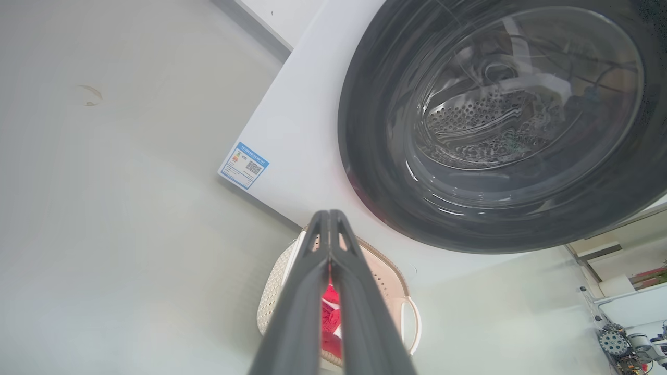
For a 3 centimetres opening, is the blue-bordered label narrow enough? -> No.
distance camera the blue-bordered label -> 50.9 centimetres.
How distant is the blue-bordered label near column 246, row 164 from the laundry basket near column 387, row 276? -> 38.3 centimetres.
